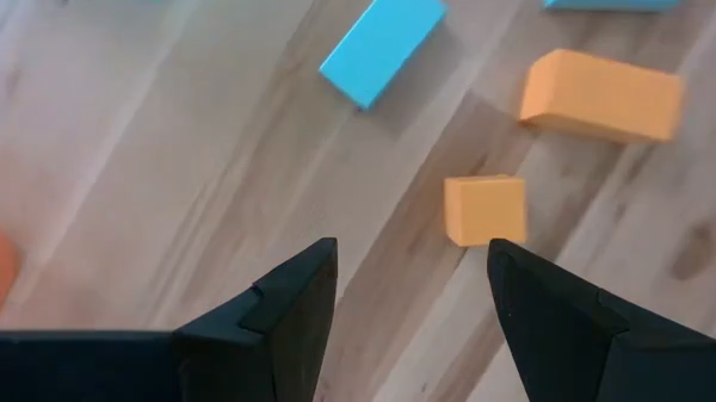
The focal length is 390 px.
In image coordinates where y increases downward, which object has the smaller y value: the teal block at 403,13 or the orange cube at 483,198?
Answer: the teal block
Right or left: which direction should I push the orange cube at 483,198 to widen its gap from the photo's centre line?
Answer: right
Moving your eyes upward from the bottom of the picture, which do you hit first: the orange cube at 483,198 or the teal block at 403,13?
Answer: the orange cube
